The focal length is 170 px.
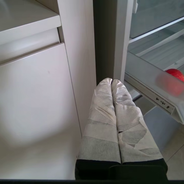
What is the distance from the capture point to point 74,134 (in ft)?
1.68

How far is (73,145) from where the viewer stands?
55.0 cm

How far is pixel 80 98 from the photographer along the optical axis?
43.0 cm

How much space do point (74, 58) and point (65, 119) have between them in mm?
171

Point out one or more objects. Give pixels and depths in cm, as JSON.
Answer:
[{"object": "white cabinet", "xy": [9, 102], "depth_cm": 31.0}]

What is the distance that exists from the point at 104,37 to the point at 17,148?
0.32 meters

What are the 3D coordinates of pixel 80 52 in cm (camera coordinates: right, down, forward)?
(-2.3, -8.0, 34.3)

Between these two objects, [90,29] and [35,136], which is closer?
[90,29]

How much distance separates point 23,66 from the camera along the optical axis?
285 millimetres

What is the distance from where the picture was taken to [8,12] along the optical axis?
10.89 inches

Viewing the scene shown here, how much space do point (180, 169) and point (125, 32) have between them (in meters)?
1.15

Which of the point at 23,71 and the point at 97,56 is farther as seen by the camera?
the point at 97,56

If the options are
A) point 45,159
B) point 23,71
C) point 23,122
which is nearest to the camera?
point 23,71

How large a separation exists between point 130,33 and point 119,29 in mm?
80

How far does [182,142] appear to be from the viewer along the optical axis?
4.138 feet

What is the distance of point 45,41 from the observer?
289 millimetres

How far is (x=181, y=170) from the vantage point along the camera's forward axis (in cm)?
112.9

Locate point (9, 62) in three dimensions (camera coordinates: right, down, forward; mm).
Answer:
(-129, -46, 267)
